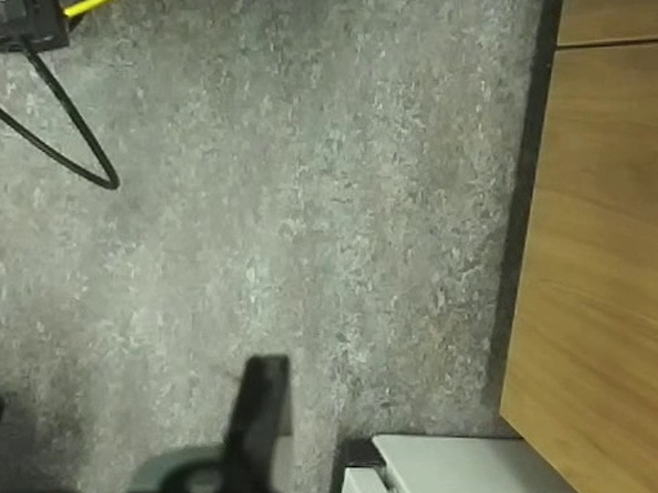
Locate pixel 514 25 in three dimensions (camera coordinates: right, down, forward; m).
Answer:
(0.231, -0.275, 1.174)

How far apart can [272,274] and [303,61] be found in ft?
0.87

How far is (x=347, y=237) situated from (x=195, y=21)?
1.046 feet

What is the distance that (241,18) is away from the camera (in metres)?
1.13

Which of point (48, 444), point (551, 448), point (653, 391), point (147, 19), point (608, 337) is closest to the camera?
point (653, 391)

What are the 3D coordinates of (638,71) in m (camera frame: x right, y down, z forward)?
(0.290, -0.164, 0.880)

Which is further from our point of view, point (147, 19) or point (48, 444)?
point (48, 444)

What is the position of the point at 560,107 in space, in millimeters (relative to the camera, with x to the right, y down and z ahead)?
(257, -154, 1041)

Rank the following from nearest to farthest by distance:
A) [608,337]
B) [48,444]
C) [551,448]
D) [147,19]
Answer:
[608,337] → [551,448] → [147,19] → [48,444]

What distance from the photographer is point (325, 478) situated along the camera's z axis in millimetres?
1240

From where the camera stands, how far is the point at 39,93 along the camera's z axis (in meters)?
1.13

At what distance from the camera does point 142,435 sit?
1.22 metres

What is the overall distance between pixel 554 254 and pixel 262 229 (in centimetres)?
36.6

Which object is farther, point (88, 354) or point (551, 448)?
point (88, 354)

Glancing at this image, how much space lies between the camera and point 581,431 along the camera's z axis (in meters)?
0.92

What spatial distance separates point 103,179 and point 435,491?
1.776ft

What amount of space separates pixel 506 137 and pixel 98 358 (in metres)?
0.59

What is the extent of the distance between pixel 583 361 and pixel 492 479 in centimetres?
26.3

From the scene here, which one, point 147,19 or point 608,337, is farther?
point 147,19

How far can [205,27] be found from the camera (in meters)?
1.13

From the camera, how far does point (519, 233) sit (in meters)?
1.22

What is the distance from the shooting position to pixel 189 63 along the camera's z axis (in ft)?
3.72

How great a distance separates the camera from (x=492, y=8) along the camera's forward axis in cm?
116.6
